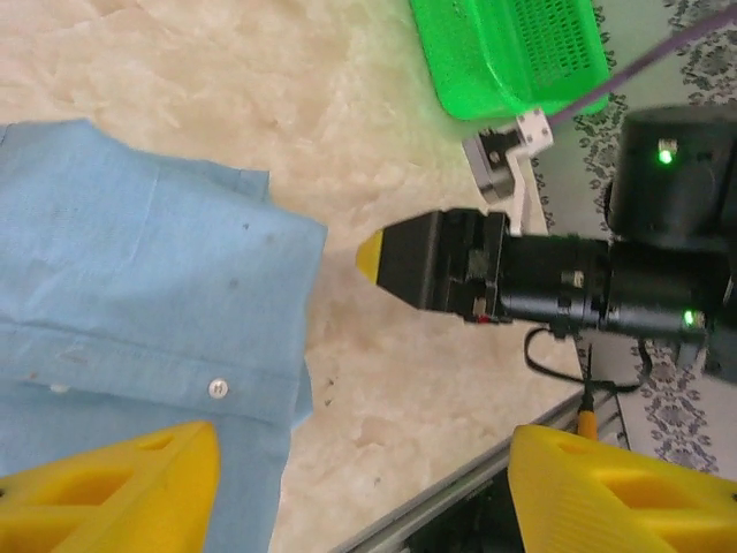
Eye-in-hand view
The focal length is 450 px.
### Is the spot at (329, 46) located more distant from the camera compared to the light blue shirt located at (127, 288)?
yes

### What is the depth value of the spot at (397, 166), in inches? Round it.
19 in

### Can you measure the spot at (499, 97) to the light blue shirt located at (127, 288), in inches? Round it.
15 in

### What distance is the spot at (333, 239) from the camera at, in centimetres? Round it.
41 cm

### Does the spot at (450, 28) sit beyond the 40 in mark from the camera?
no

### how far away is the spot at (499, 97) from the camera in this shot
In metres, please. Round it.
0.45 m

